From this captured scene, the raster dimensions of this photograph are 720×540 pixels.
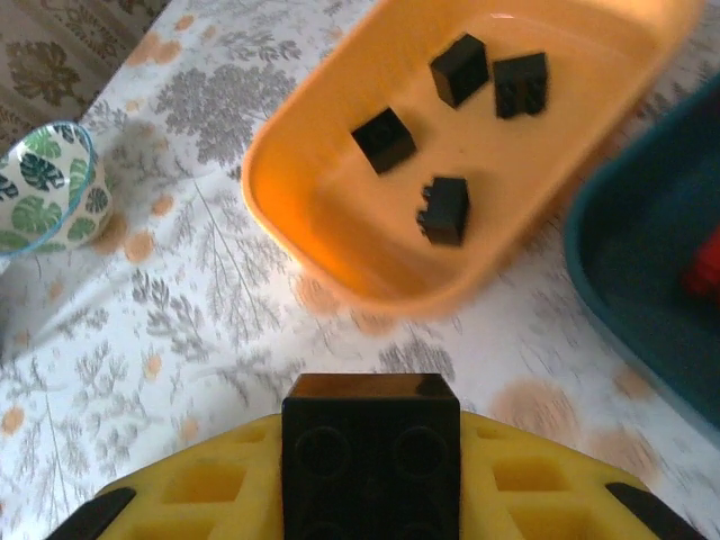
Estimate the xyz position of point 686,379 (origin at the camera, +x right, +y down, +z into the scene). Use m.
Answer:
(0.155, 0.053, 0.208)

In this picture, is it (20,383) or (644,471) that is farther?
(20,383)

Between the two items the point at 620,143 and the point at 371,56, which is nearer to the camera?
the point at 620,143

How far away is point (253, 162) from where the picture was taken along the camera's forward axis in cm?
26.2

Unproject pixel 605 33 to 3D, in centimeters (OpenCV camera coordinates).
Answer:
(15.1, -14.7, 27.0)

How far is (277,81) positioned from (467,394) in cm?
29.8

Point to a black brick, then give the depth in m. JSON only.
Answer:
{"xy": [371, 450], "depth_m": 0.071}

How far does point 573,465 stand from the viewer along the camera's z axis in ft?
0.220

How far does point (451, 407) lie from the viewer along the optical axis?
2.83 inches

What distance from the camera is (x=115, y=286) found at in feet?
1.160

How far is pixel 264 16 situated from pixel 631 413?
43.3cm

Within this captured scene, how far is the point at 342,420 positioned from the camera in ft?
0.234

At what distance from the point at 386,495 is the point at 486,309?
0.639 feet

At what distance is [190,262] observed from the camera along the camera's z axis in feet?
1.102

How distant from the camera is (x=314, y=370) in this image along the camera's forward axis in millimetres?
273

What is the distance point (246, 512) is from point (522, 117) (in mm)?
285

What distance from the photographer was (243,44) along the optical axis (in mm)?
410

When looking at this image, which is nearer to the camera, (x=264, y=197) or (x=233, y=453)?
(x=233, y=453)
